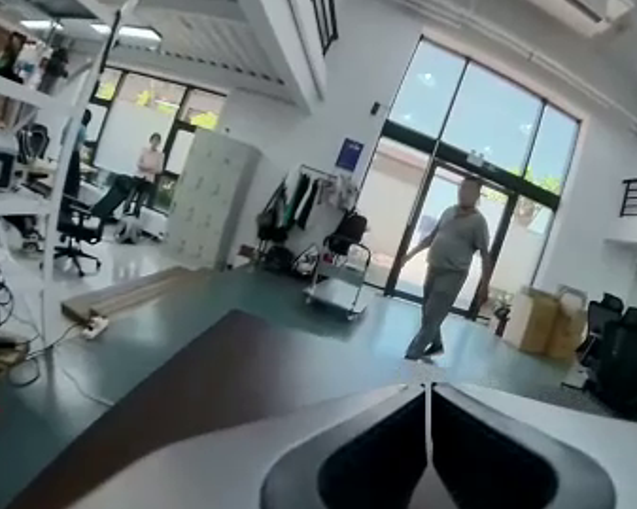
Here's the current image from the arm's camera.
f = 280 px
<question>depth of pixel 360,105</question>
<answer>I'd estimate 4690mm.</answer>
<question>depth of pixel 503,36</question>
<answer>I'd estimate 3681mm.</answer>
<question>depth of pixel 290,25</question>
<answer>I'd estimate 2685mm.</answer>
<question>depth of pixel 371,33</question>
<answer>I'd estimate 4472mm.</answer>
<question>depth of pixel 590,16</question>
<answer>I'd estimate 2052mm.</answer>
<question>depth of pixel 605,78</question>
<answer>I'd estimate 3333mm.</answer>
